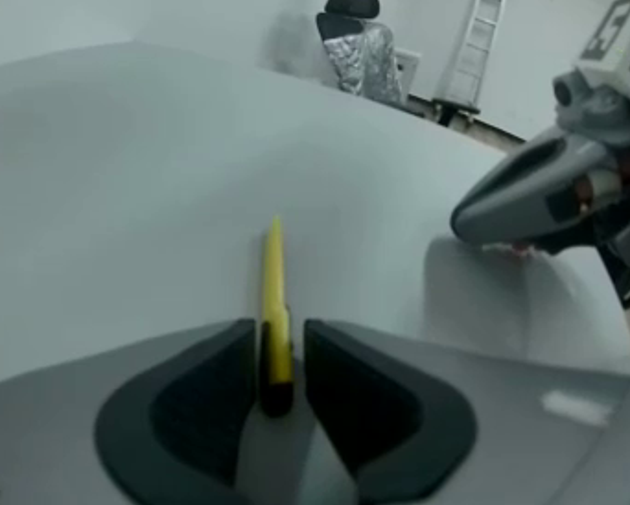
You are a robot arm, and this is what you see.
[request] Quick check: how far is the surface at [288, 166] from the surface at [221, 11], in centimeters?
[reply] 90.8 centimeters.
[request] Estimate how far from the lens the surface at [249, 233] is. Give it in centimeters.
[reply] 15.5 centimeters.
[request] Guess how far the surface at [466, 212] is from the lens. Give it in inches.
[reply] 6.8 inches.
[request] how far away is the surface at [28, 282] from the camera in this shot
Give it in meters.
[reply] 0.092 meters.
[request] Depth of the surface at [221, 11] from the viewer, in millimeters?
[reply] 676 millimeters.
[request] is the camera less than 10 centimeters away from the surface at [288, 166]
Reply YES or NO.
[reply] NO.
